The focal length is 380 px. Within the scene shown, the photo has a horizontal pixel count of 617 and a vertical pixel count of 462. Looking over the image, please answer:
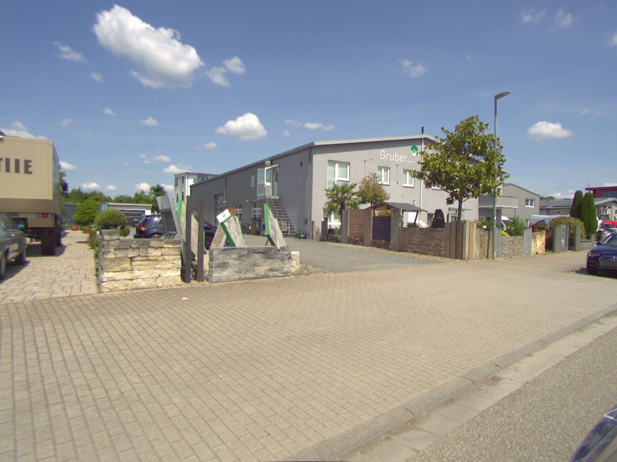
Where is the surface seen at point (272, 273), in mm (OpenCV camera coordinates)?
(-815, 949, 8803)

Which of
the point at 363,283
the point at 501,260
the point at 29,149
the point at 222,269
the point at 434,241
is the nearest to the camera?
the point at 222,269

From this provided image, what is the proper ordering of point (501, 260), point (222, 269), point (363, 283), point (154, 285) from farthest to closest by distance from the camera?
point (501, 260)
point (363, 283)
point (222, 269)
point (154, 285)

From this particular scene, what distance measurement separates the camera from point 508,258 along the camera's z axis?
15670 millimetres

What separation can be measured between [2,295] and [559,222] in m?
28.5

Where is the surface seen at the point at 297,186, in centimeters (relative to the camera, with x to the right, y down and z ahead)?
(-80, -301, 2682)

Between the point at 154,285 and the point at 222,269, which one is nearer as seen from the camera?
the point at 154,285

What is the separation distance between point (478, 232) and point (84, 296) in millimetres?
13798

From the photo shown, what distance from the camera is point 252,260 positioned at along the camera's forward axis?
842 cm

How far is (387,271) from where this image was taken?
1054 centimetres

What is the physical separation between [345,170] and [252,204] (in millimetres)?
11481

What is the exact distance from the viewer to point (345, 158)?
2604cm

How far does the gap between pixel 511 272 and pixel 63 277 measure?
38.5 feet

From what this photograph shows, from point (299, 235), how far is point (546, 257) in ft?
45.7

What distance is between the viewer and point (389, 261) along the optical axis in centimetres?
1300

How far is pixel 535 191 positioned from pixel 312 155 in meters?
48.5

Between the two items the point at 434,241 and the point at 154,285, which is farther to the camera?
the point at 434,241

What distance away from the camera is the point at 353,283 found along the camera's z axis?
8.48m

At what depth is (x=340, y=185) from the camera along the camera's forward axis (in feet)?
75.4

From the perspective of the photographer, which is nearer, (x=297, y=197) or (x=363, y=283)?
(x=363, y=283)

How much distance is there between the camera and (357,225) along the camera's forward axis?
819 inches

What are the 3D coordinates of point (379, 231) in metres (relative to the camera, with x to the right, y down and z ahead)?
(3.58, 0.01, 19.26)

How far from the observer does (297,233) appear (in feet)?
84.9
